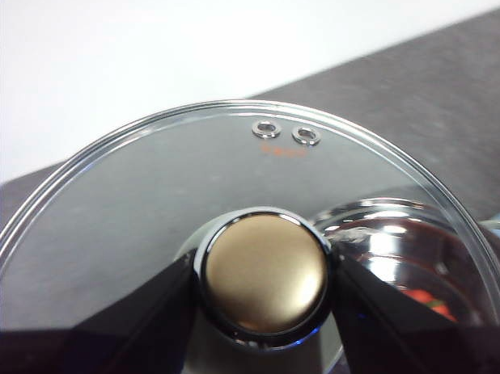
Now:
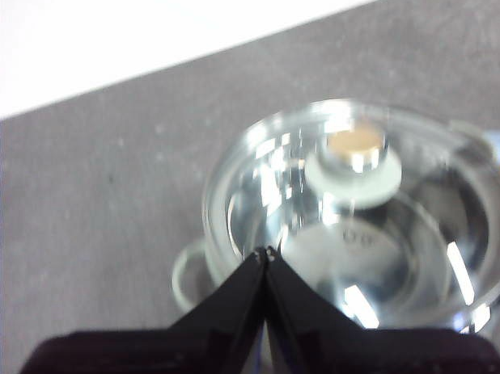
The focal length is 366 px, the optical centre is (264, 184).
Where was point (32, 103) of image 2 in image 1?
hidden
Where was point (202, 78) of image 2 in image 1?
hidden
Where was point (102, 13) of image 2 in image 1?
[160, 68]
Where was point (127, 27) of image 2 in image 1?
[182, 79]
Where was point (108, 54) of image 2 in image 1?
[164, 103]
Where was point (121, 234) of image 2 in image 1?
hidden
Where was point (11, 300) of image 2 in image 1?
hidden
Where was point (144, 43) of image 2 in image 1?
[197, 91]
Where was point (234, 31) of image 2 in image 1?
[281, 75]
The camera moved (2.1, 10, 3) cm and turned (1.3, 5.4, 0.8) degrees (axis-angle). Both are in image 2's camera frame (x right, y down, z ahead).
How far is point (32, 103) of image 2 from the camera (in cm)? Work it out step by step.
In image 1: hidden, so can't triangulate
Estimated depth: about 69.0 cm
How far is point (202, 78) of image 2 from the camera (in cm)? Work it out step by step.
In image 1: hidden, so can't triangulate
Estimated depth: about 71.7 cm
